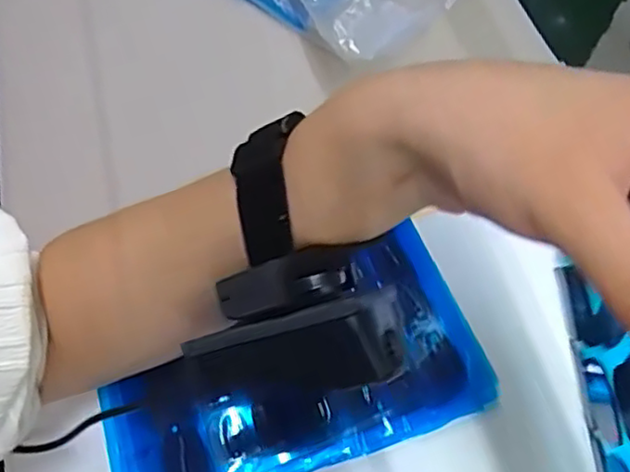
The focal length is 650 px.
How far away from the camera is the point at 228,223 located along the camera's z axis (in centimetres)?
23.8

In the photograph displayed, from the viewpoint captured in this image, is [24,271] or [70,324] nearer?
[24,271]

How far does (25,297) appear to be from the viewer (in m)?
0.244

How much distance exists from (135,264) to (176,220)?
27 millimetres

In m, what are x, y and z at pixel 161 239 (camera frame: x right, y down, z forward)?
(-0.059, 0.001, 0.252)

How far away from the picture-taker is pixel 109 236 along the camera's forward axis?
0.265 meters

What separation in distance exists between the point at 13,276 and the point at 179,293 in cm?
6.1

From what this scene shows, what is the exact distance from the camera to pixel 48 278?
26.9cm

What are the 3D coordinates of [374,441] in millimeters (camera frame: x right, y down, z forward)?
(29, 101, 327)

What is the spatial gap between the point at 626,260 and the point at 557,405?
0.210 metres

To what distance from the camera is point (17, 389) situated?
0.242 meters

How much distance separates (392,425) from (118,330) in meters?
0.145

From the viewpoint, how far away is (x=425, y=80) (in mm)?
176

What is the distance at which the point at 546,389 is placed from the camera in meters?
0.333

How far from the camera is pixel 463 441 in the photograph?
34.2cm

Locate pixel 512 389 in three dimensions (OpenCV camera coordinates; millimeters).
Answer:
(101, 77, 337)

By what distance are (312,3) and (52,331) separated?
249 mm

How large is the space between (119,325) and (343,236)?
110 millimetres

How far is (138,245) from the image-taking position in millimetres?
256
